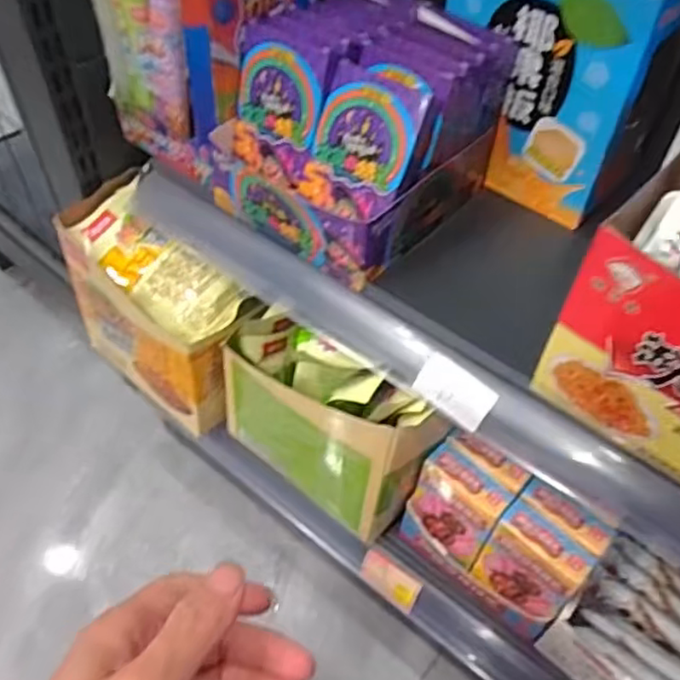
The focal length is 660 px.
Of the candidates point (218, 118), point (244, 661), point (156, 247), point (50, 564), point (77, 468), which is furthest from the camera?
point (77, 468)

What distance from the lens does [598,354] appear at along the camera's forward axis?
34.8 cm

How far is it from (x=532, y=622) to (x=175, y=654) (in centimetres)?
35.1

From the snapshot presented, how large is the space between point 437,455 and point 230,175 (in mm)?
257

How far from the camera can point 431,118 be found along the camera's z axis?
0.42m

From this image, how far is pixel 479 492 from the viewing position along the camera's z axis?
1.544ft

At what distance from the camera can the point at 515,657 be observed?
520 mm

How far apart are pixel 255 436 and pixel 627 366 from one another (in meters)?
0.34

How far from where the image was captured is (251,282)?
514 mm

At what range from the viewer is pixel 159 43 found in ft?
1.55

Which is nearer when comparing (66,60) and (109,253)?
(66,60)

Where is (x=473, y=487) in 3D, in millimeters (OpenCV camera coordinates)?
(97, 107, 472)

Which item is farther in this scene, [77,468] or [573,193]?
[77,468]

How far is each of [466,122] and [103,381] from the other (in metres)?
0.59

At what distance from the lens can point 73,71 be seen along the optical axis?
1.710ft

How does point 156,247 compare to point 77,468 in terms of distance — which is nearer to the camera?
point 156,247

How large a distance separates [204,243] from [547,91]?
0.28 meters

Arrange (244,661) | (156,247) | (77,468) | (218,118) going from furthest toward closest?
(77,468) > (156,247) > (218,118) > (244,661)

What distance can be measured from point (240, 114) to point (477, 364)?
0.25 m

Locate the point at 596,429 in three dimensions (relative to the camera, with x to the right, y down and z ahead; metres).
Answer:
(0.152, 0.053, 0.383)

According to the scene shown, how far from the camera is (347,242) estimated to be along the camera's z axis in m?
0.43

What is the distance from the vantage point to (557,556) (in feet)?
1.45

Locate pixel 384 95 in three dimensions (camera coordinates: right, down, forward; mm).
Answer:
(29, -156, 415)
